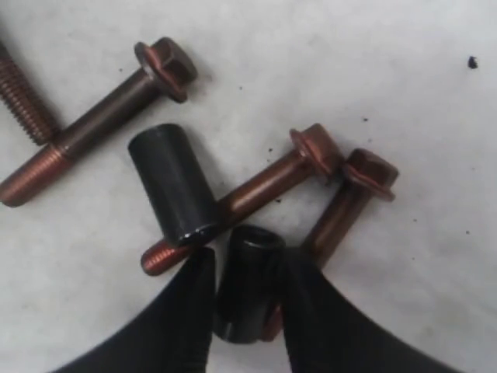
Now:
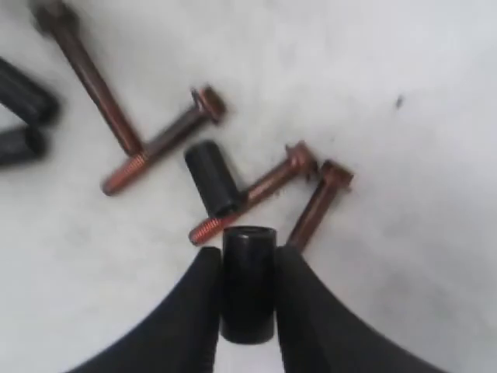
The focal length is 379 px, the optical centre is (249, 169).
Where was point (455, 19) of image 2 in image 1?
out of view
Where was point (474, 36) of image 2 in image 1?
out of view
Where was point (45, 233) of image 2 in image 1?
out of view
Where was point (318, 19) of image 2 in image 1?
out of view
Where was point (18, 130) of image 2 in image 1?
out of view
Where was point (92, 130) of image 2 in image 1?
out of view
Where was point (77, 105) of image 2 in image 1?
out of view
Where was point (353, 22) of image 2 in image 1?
out of view
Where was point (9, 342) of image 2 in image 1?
out of view
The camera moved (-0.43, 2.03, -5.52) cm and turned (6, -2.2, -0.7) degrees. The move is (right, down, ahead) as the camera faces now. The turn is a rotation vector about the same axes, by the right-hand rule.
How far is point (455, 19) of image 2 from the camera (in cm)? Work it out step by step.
In image 1: out of view, so can't triangulate
Depth: about 15.9 cm
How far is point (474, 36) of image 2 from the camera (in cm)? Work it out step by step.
In image 1: out of view, so can't triangulate
Depth: about 16.0 cm
